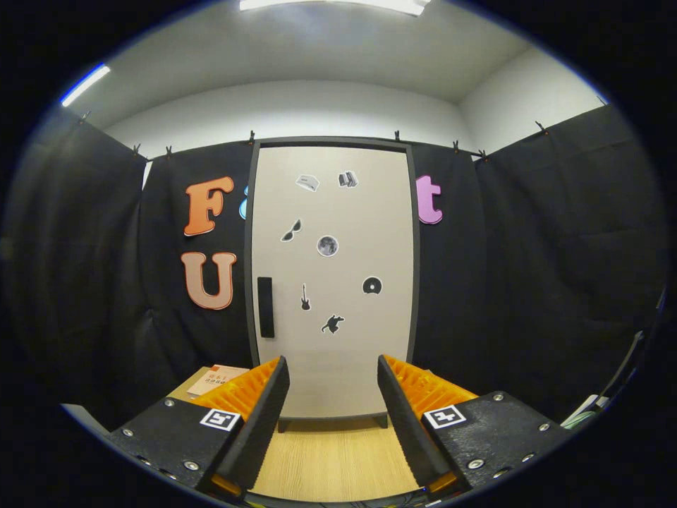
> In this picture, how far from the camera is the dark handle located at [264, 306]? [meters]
The camera is 0.432 m from the dark handle located at [264, 306].
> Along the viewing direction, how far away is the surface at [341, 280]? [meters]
Roughly 0.460 m from the viewpoint.
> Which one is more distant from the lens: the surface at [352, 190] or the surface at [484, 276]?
I think the surface at [484, 276].
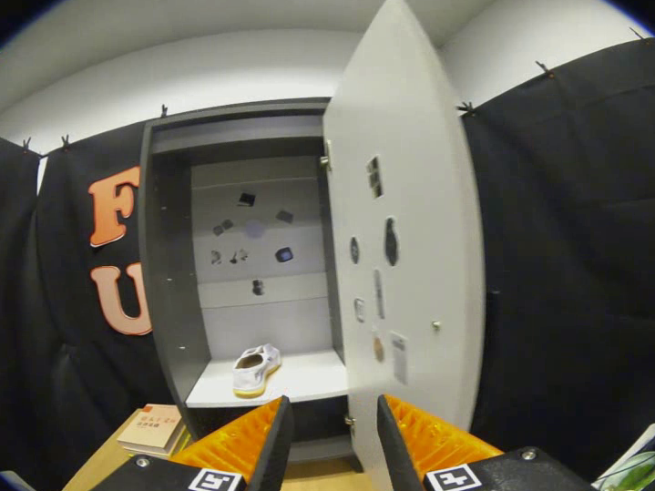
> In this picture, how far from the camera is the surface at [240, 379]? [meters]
The camera is 0.484 m from the surface at [240, 379].
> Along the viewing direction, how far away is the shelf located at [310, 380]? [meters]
Roughly 0.538 m from the viewpoint.
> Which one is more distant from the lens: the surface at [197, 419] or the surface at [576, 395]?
I think the surface at [576, 395].
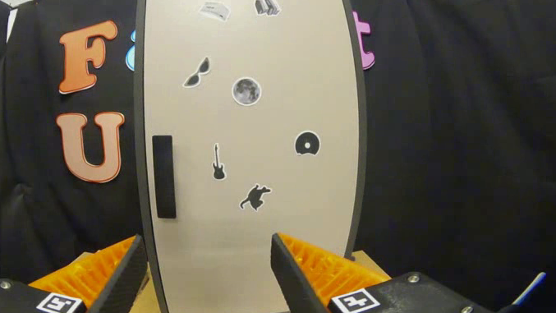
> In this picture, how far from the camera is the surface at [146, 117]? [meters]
The camera is 0.361 m from the surface at [146, 117].
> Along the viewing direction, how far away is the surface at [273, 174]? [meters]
Roughly 0.412 m from the viewpoint.
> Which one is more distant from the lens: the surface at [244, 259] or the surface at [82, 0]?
I think the surface at [82, 0].
